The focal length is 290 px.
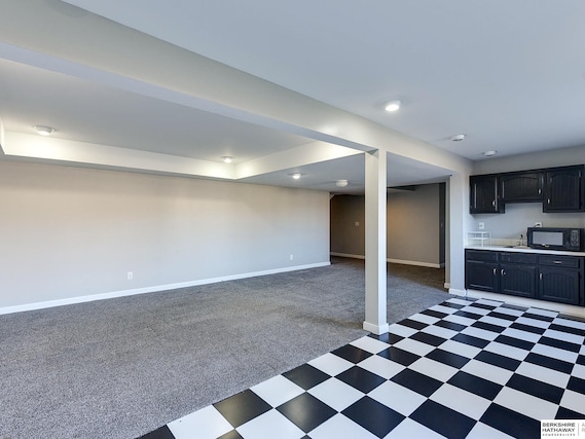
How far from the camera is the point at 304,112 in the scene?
2.54 m

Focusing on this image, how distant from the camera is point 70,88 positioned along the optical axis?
2.39 m

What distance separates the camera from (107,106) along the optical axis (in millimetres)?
2777

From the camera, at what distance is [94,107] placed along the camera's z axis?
9.18ft

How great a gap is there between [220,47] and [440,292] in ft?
16.9

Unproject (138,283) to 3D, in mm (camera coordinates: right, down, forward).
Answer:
(-2718, 1118, 5080)

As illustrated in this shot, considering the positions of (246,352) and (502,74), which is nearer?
(502,74)

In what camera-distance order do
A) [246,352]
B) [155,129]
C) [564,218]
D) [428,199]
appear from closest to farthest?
1. [246,352]
2. [155,129]
3. [564,218]
4. [428,199]

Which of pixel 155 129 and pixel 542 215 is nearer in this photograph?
pixel 155 129

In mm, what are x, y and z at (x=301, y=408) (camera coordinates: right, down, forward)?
(61, 1313, 2036)

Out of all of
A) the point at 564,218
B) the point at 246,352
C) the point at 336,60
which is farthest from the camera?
the point at 564,218

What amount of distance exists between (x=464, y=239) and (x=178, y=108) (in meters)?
4.83

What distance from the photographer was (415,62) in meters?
2.02

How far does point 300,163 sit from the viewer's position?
14.3 ft

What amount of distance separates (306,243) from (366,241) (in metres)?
4.45

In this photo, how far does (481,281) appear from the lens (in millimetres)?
4795

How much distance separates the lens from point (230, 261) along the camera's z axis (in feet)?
20.5

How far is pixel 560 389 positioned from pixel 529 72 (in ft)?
7.84

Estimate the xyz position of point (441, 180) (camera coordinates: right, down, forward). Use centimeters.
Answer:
(324, -85, 647)

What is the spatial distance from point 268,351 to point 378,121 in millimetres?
2665

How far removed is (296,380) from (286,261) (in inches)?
197

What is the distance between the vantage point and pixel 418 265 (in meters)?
8.36

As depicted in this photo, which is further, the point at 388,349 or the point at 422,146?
the point at 422,146
